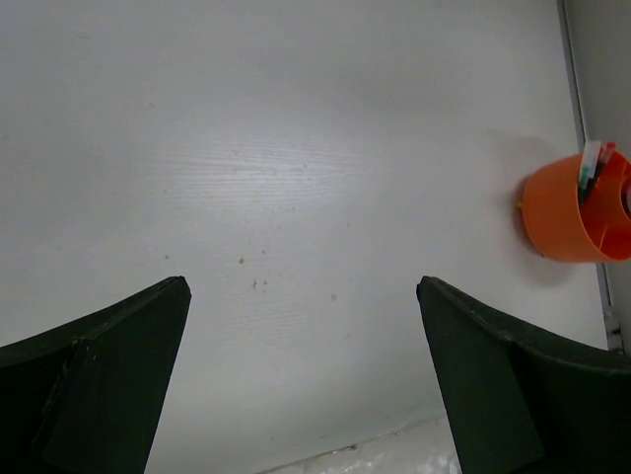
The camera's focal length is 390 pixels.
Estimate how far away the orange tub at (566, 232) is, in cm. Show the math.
True size ≈ 13.7 cm
Edges: (576, 155), (576, 262)
Apparent size = 262 − 155 = 107 px
Distance = focal length × true size ÷ apparent size = 390 × 13.7 ÷ 107 = 49.9 cm
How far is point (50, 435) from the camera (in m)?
0.074
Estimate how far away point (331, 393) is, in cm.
41.0
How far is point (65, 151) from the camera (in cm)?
33.6
